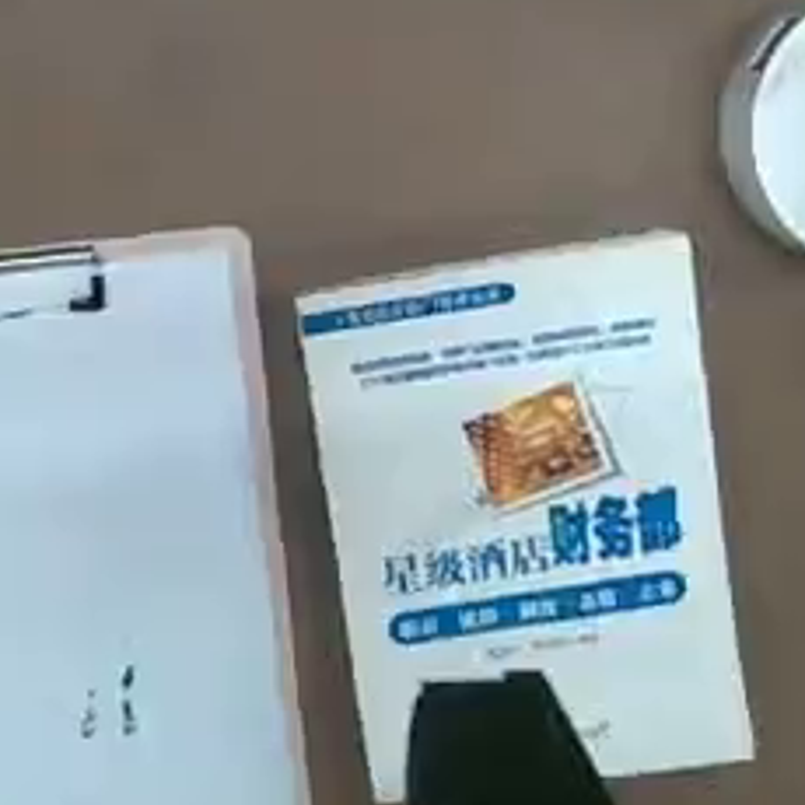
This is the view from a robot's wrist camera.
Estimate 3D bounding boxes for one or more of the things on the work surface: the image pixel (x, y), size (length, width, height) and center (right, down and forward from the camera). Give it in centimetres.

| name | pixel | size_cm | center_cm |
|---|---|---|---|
| white book | [516, 453] | [23.9, 16.9, 1.8] | [5.3, 5.3, 62.0] |

